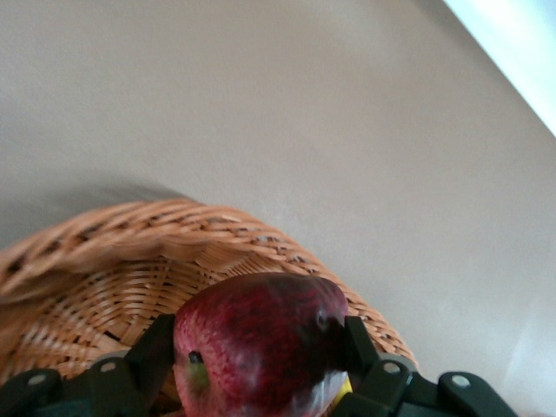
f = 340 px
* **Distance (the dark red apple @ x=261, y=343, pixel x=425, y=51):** 30.9 cm
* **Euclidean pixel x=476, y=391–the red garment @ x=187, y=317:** not in this picture
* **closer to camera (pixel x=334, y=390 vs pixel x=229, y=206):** pixel x=334, y=390
